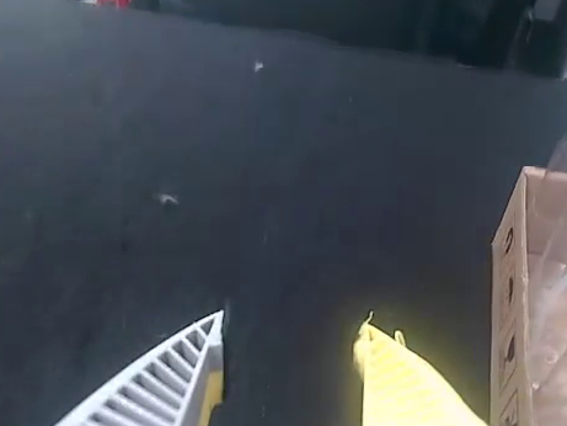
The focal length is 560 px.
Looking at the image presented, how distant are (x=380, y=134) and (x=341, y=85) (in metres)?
0.063

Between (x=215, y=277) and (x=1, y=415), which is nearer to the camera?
(x=1, y=415)

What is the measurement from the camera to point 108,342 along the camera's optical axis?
25.7 centimetres

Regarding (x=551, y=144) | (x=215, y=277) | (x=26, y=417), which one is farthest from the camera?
(x=551, y=144)

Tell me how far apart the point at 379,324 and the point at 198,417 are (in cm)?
17.8

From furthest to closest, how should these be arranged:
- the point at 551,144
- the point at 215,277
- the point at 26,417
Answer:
the point at 551,144 → the point at 215,277 → the point at 26,417

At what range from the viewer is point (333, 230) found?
1.025 feet

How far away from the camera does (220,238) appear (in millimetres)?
305

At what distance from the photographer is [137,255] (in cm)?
29.5

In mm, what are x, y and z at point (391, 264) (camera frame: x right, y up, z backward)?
(58, -27, -297)

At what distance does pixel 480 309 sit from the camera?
280mm

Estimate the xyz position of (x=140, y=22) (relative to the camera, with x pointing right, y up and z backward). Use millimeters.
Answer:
(-120, 160, -474)

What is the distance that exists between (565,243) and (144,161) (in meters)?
0.237

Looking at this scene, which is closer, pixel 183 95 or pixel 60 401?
pixel 60 401

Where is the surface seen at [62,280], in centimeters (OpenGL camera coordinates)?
(-11.1, -3.4, -28.2)

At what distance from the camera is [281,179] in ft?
1.120

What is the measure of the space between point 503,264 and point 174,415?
8.80 inches

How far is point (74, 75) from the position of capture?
41.3cm

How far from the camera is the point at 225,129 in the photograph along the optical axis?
1.227 feet

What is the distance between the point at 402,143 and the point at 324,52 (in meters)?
0.123

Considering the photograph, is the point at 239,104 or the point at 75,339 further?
the point at 239,104

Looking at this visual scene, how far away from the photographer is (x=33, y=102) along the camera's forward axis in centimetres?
38.7

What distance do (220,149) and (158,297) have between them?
0.119m
